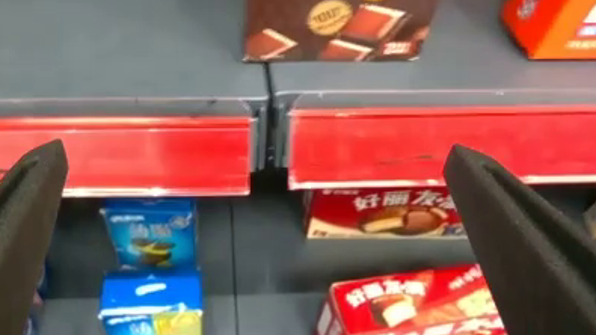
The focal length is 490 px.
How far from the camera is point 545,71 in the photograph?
26.2 centimetres

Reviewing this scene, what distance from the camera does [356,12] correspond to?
0.767 ft

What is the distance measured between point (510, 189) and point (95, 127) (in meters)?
0.176

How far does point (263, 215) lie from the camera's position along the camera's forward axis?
2.084 feet

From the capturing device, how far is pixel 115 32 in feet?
0.831

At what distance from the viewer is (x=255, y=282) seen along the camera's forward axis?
58.1 centimetres

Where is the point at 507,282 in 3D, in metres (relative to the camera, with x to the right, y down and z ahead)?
(0.040, 0.023, 0.102)

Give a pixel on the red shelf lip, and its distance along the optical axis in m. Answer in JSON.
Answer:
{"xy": [121, 159], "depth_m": 0.227}

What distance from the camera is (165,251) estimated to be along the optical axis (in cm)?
52.3

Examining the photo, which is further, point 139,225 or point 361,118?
point 139,225

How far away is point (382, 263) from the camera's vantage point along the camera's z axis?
0.616 meters

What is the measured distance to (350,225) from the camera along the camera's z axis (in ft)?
2.030

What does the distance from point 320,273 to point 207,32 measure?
0.399 meters

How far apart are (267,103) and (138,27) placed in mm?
88

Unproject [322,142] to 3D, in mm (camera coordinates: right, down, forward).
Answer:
(10, -12, 238)

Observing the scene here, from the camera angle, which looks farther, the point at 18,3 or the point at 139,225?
the point at 139,225

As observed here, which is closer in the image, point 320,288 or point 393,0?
point 393,0

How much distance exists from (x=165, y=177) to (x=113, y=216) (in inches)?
10.73
